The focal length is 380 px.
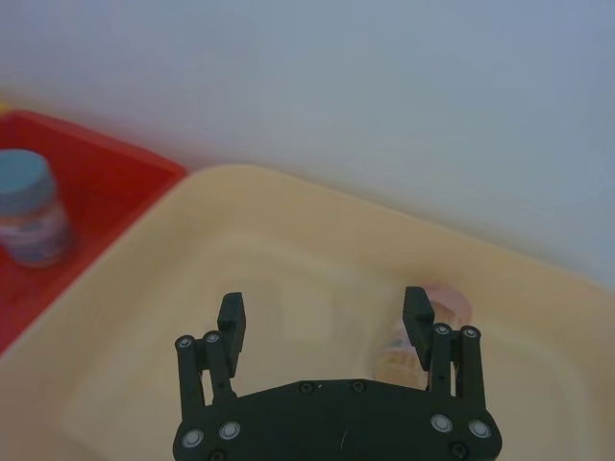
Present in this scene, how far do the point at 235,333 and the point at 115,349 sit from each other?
147 millimetres

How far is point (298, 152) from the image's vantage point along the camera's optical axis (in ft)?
0.965

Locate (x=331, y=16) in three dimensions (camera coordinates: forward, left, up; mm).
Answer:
(225, -13, 128)

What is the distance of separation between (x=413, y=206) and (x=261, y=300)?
140mm

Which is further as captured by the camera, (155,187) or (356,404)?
(155,187)

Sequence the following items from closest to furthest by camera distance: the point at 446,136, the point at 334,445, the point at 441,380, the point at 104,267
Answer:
the point at 334,445 → the point at 441,380 → the point at 104,267 → the point at 446,136

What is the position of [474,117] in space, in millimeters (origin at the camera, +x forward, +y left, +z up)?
(230, -101, 69)

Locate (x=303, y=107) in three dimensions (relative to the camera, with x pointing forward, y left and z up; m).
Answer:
(0.270, 0.004, 0.088)

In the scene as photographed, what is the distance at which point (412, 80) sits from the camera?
0.230 metres

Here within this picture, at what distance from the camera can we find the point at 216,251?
33.0cm

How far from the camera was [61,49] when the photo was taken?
0.320 metres

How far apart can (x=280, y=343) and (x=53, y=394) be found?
0.467 ft

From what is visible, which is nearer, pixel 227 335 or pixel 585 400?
pixel 227 335

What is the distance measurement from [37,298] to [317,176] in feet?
0.751

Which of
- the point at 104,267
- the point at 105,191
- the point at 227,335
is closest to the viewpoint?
the point at 227,335

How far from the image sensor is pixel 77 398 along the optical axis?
0.231 metres

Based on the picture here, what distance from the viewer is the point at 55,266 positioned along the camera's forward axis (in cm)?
29.7

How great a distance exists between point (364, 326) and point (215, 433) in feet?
0.672

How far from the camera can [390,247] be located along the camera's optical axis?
0.928 ft

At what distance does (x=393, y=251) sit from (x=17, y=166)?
270 mm

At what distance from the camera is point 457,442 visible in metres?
0.096

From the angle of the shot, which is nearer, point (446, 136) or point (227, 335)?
point (227, 335)

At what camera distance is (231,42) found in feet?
0.852
